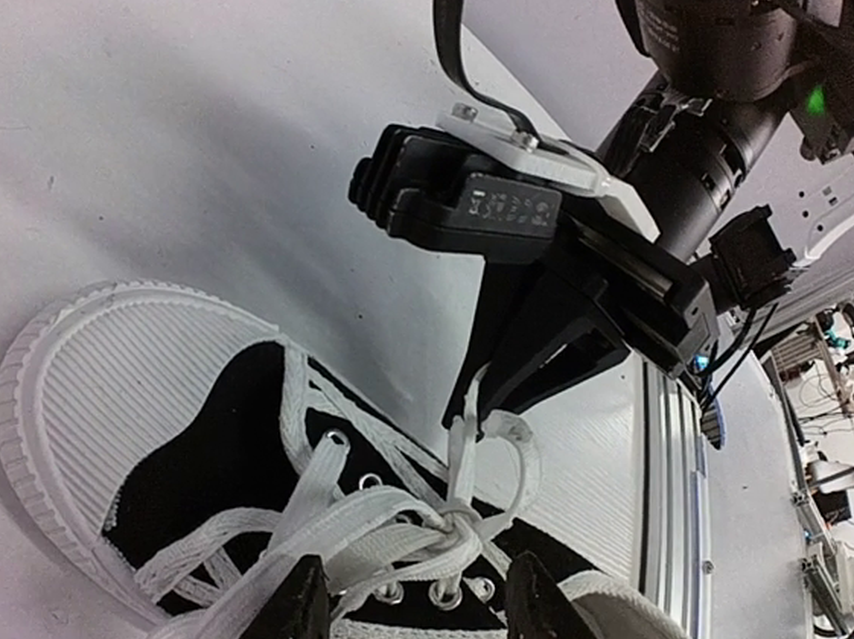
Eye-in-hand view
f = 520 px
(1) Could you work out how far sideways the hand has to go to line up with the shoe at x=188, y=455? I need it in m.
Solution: Left 0.056 m.
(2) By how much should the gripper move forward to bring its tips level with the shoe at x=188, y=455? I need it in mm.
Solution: 23 mm.
